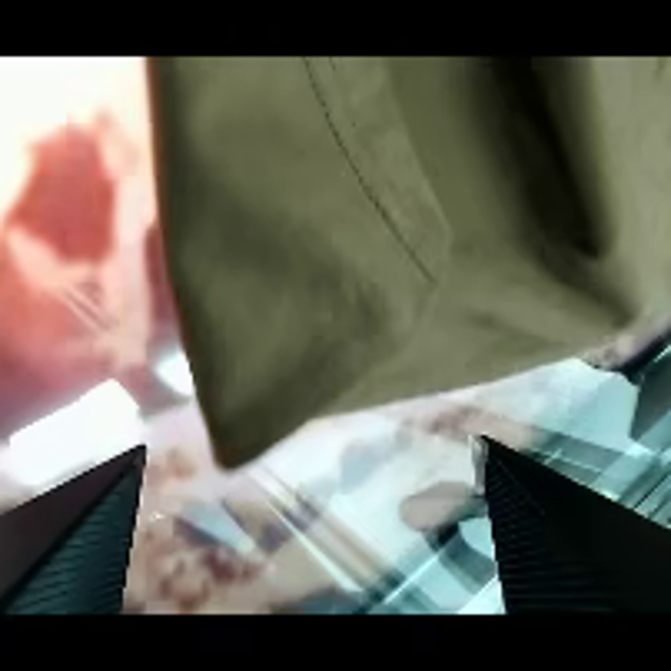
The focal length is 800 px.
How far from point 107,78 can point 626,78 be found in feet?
0.58

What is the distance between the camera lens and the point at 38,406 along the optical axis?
0.526 ft

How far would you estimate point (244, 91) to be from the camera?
6.35 inches

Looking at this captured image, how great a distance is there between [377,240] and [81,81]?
0.09m

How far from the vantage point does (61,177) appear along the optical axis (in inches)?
5.57

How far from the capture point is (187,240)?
16.8 cm

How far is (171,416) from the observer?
18.8 centimetres

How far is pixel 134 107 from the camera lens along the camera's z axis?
5.72 inches

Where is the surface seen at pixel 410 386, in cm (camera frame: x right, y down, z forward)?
(2.4, 1.7, 25.6)

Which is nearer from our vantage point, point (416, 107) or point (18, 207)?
point (18, 207)

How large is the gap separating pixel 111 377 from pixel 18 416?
0.02m

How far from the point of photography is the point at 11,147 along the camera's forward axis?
0.436ft

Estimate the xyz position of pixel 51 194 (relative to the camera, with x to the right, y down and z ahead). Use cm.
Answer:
(-5.1, -2.5, 14.2)

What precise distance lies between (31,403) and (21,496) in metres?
0.02

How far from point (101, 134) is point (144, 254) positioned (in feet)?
0.09

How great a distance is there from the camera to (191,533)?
216 mm

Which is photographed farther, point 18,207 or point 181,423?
point 181,423

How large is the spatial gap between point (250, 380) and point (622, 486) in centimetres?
34.5

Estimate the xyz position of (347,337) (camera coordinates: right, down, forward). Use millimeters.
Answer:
(3, 0, 218)

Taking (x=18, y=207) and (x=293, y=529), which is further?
(x=293, y=529)

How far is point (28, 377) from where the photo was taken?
15.6cm
